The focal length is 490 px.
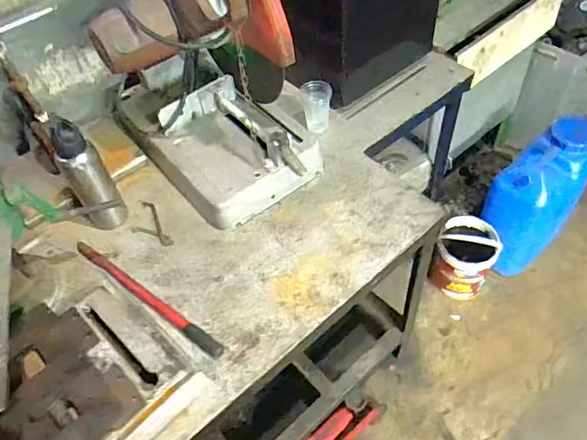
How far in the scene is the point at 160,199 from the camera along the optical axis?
103.6 cm

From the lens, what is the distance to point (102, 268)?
2.915ft

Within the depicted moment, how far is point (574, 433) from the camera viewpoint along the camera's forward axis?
1.368 m

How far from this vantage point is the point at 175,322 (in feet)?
2.672

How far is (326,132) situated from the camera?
3.619ft

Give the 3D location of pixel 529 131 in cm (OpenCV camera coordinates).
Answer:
(86.8, -32.6, 181.0)

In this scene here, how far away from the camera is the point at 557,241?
71.58 inches

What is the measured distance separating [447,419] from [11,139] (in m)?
1.340

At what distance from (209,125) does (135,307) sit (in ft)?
1.385

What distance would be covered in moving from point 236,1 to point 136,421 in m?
0.612

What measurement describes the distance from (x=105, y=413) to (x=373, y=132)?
76.2 cm

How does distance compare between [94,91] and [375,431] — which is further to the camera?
[375,431]

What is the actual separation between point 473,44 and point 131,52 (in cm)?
91.4

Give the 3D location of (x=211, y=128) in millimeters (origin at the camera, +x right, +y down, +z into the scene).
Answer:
(-174, -194, 1046)

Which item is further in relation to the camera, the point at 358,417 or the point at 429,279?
the point at 429,279

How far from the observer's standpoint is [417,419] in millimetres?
1391

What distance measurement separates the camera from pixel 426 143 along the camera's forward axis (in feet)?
4.947

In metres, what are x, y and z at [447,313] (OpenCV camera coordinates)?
(0.501, 0.303, 1.600)

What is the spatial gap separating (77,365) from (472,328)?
125.4 centimetres

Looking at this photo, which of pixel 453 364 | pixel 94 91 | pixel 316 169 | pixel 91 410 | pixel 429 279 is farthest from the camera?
pixel 429 279

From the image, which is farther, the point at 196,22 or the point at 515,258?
the point at 515,258

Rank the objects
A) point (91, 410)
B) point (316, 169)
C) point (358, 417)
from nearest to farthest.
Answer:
point (91, 410)
point (316, 169)
point (358, 417)

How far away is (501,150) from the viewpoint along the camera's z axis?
1.893m
